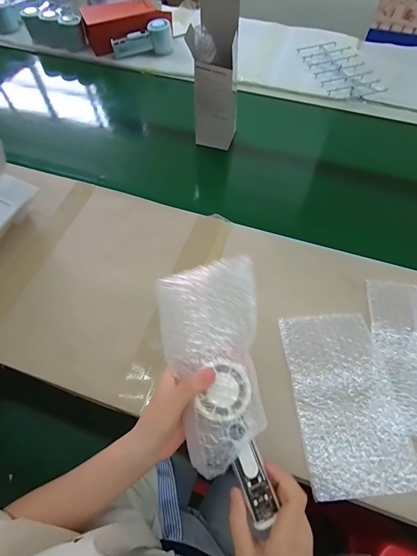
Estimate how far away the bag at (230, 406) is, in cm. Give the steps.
Edges: (202, 265), (225, 471)
True size ≈ 21.4 cm
Apparent size = sqrt((225 - 202)^2 + (471 - 265)^2) = 207 px
Focal length ≈ 310 px
Depth = focal length * true size / apparent size = 310 * 21.4 / 207 = 32.0 cm
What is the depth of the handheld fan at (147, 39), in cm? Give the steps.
Edges: (110, 40), (172, 36)
True size ≈ 16.0 cm
Apparent size = sqrt((172 - 110)^2 + (40 - 36)^2) = 62 px
Depth = focal length * true size / apparent size = 310 * 16.0 / 62 = 80.0 cm
